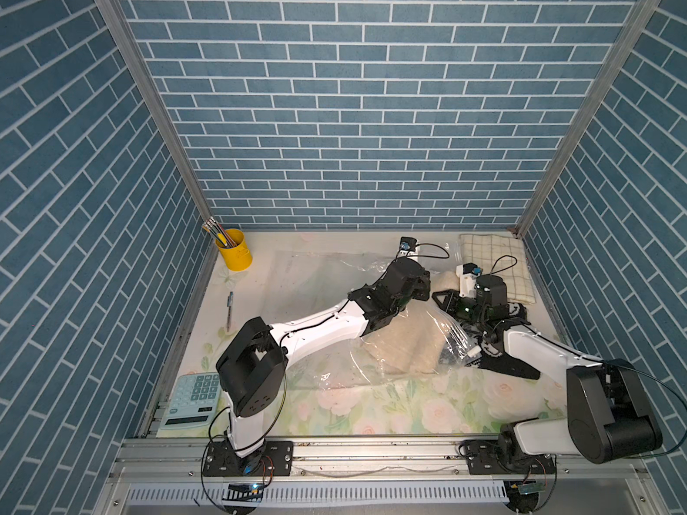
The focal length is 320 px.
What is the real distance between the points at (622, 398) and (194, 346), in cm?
98.3
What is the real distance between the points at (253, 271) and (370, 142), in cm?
58.1
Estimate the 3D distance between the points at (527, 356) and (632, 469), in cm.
47.5
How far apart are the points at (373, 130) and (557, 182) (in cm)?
63.9
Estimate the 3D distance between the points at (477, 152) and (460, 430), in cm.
80.6
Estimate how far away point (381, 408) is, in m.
0.830
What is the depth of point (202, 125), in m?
0.945
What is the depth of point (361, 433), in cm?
78.9
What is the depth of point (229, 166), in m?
1.053
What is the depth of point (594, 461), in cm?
43.7
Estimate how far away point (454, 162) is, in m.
1.039
